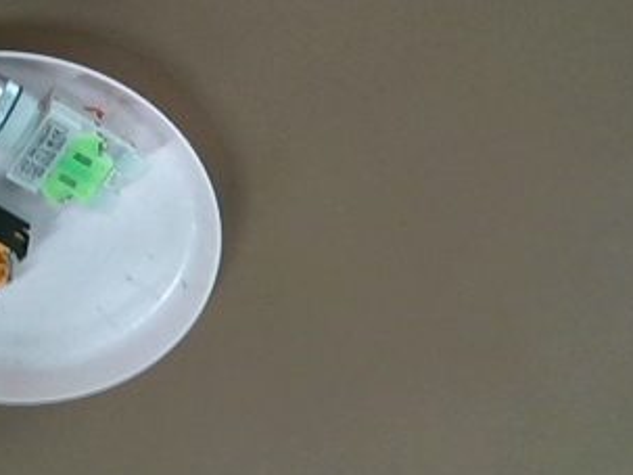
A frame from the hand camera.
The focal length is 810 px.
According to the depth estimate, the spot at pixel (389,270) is 431 millimeters from the camera.
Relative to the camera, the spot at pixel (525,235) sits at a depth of 438 millimeters.
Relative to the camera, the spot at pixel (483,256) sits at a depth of 440 millimeters.
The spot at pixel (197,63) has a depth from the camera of 349 millimeters.
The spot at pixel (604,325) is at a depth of 487 millimeters.
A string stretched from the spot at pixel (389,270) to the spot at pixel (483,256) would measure 52 millimeters.
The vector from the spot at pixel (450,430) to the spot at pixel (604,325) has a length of 112 millimeters.
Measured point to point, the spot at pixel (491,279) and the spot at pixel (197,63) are 203 millimeters apart.
